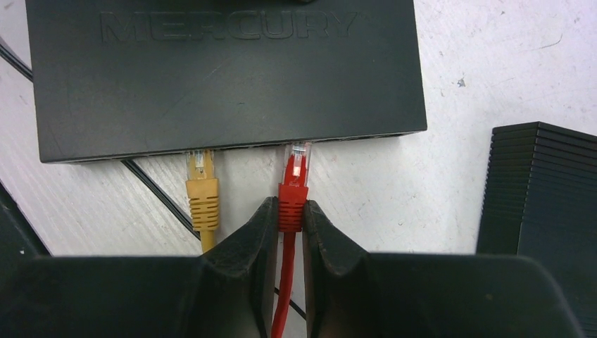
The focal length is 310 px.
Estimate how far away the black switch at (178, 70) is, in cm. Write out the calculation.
True size ≈ 15.8 cm
Edges: (34, 82), (418, 51)
Size in pixels = sqrt((418 - 34)^2 + (82 - 51)^2) = 385 px
Depth = focal length * true size / size in pixels = 310 * 15.8 / 385 = 12.7 cm
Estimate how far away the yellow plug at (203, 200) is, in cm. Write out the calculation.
True size ≈ 1.3 cm
Edges: (188, 202), (219, 200)
Size in pixels = sqrt((219 - 188)^2 + (202 - 200)^2) = 31 px
Depth = focal length * true size / size in pixels = 310 * 1.3 / 31 = 13.0 cm
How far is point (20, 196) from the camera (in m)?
0.133
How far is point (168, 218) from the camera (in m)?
0.143
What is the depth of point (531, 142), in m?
0.150
